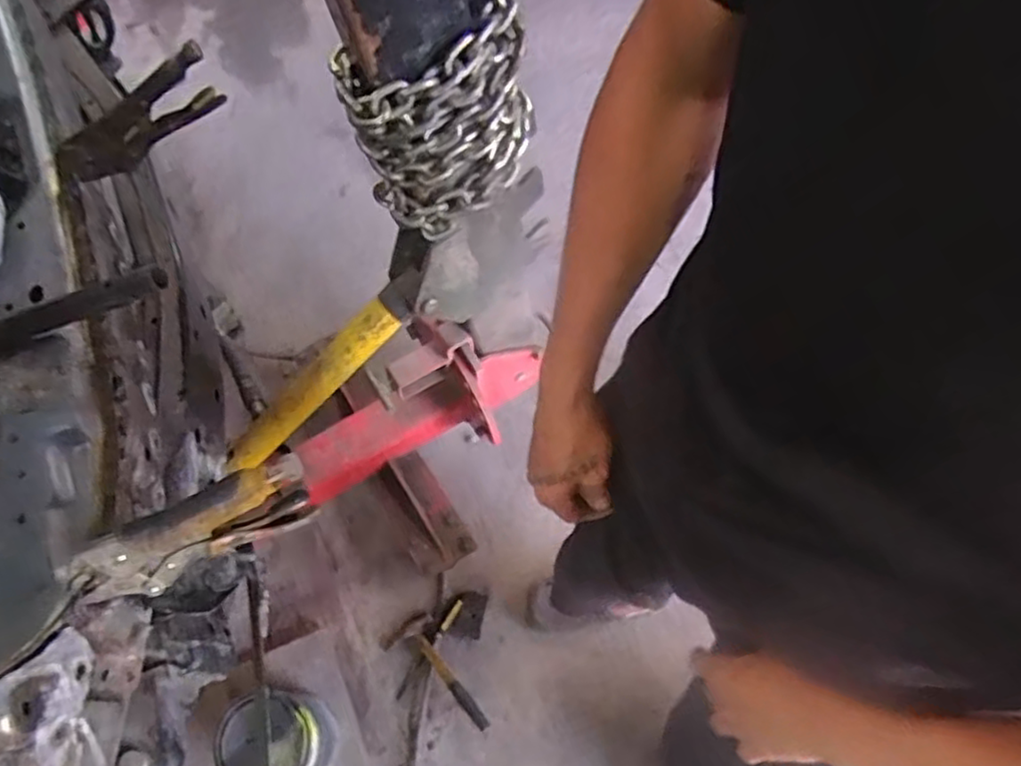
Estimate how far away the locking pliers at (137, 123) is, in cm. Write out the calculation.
Opposite edges: (56, 163), (202, 58)
Real size parallel to the image plane ≈ 17.7 cm
Size in the image = √((202 − 56)² + (163 − 58)²) = 180 px
Focal length ≈ 680 px
Depth = focal length × real size / size in the image = 680 × 17.7 / 180 = 66.9 cm
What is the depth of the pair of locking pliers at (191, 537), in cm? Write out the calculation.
Opposite edges: (68, 590), (301, 470)
Real size parallel to the image plane ≈ 19.6 cm
Size in the image = √((301 − 68)² + (590 − 470)²) = 262 px
Depth = focal length × real size / size in the image = 680 × 19.6 / 262 = 50.9 cm
